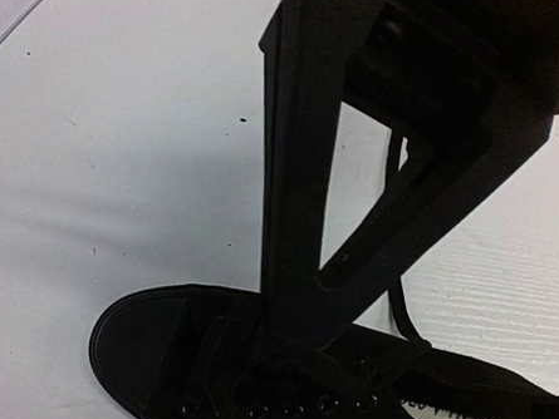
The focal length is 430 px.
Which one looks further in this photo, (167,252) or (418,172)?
(167,252)

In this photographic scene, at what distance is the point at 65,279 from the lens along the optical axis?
0.27 m

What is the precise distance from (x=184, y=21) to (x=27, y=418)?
1.331 ft

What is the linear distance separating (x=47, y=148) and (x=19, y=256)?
110mm

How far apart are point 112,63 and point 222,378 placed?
13.80 inches

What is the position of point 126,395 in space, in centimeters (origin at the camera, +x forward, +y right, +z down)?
(19.0, -7.6, 9.2)

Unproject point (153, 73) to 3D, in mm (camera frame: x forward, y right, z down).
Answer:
(385, -119, -132)

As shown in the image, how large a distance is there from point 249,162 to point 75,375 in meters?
0.19

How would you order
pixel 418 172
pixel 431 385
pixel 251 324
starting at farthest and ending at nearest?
pixel 251 324, pixel 431 385, pixel 418 172

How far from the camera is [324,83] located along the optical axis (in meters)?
0.08

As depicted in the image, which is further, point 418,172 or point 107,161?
point 107,161

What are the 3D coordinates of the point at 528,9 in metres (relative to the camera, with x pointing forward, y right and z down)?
(0.061, 0.044, -0.036)

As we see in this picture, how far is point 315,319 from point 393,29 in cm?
6.6

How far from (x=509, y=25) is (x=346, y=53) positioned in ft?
0.10

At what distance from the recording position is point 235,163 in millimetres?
314

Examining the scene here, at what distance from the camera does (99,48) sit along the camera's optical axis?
424 millimetres

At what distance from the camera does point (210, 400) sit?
18.1 cm

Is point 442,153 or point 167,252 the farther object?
point 167,252

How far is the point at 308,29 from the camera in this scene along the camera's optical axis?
0.07 m

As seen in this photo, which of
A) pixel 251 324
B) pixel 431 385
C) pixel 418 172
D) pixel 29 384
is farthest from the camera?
pixel 29 384

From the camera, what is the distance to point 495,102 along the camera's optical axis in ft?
0.25

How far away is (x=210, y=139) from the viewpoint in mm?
330

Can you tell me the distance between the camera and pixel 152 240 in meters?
0.28
